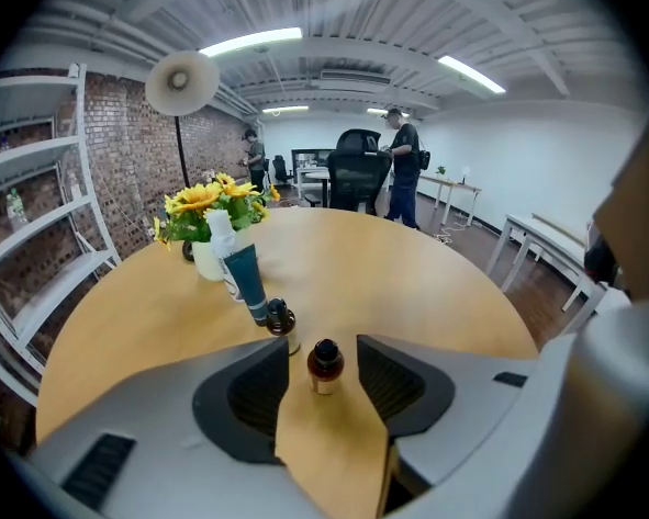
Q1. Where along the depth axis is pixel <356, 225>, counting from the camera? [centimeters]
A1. It's roughly 51.5 cm from the lens.

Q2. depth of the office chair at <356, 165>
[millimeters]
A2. It's about 982 mm away.

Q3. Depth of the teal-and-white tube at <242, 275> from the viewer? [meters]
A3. I'd say 0.166 m.

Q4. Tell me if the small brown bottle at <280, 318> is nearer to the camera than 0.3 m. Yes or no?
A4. yes

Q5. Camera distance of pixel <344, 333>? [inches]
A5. Around 8.2 in.

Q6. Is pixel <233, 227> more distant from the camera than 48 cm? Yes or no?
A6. no

